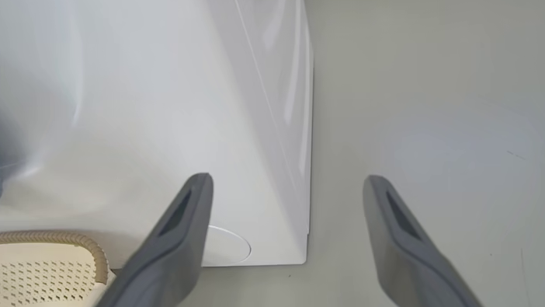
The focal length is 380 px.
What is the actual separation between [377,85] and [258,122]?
376 mm

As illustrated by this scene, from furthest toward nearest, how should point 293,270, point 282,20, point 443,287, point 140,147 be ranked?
point 293,270
point 282,20
point 140,147
point 443,287

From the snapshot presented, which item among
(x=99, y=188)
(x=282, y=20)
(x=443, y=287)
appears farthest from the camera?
(x=282, y=20)

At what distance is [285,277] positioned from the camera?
1.502 ft

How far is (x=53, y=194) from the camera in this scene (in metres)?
0.36

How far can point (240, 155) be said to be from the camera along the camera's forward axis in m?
0.29

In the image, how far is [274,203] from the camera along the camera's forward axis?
0.34 metres

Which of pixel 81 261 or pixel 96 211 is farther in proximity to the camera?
pixel 81 261

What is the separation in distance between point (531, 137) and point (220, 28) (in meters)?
0.45

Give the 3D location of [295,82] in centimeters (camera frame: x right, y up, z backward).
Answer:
(3.0, 8.5, -45.7)

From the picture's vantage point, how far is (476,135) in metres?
0.50

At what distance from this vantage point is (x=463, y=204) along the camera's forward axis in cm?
44.9

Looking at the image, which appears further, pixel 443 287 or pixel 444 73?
pixel 444 73

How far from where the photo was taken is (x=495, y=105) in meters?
0.52

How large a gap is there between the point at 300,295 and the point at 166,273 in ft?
1.29

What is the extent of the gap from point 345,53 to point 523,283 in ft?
1.43

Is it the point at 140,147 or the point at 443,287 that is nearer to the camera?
the point at 443,287

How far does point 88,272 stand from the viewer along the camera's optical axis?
1.488 feet

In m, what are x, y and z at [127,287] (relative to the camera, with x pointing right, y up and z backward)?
(-0.026, -0.024, -0.070)

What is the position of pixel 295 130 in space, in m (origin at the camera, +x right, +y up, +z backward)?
(0.028, 0.026, -0.431)

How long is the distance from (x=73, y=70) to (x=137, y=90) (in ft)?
0.14

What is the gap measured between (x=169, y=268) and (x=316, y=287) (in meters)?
0.39

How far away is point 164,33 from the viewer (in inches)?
8.34
